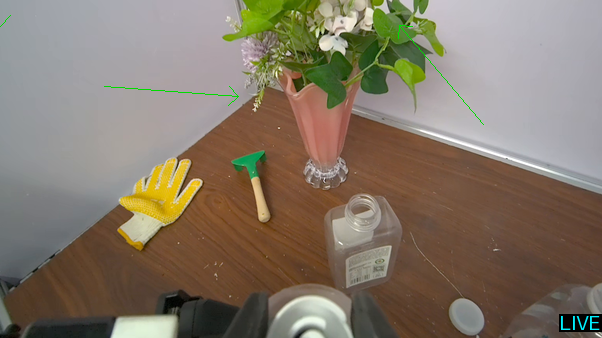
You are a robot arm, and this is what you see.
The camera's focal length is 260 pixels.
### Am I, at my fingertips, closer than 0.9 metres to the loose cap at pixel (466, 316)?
yep

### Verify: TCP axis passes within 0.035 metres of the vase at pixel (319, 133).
nope

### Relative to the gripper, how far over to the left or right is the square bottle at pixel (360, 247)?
0.074 metres right

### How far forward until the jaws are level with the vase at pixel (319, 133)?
0.366 metres

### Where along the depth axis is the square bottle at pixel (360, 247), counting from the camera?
0.321 metres

